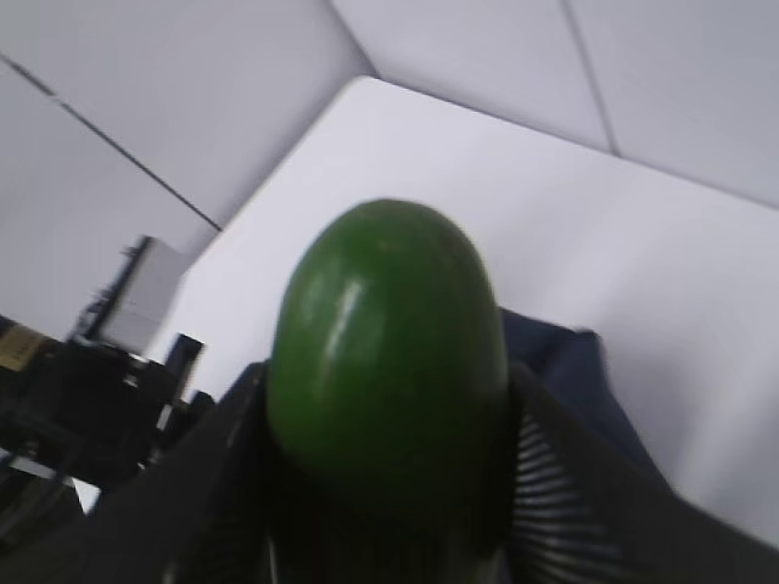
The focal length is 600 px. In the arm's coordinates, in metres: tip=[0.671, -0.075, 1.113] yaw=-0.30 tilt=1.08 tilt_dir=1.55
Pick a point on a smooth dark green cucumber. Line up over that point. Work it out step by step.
Smooth dark green cucumber: pixel (387, 354)
Spot straight below the gripper: (386, 395)
Gap right in the image ≈ 0.016 m
Gap up in the image ≈ -0.009 m (as if seen from straight overhead; perspective puts the point's pixel above the landing spot)
Image right, in the arm's axes = (cos(yaw), sin(yaw)) = (cos(-0.30), sin(-0.30)) = (0.955, -0.296)
Image up, in the arm's axes = (-sin(yaw), cos(yaw)) = (0.296, 0.955)
Move = gap right × image right + gap up × image up = 0.016 × (0.955, -0.296) + (-0.009) × (0.296, 0.955) = (0.013, -0.013) m
New position = tip + move = (0.671, -0.075) + (0.013, -0.013) = (0.684, -0.088) m
Distance to move = √(0.013² + (-0.013)²) = 0.018 m
Lined up to begin with (within 0.02 m)? 0.018 < 0.02, so yes
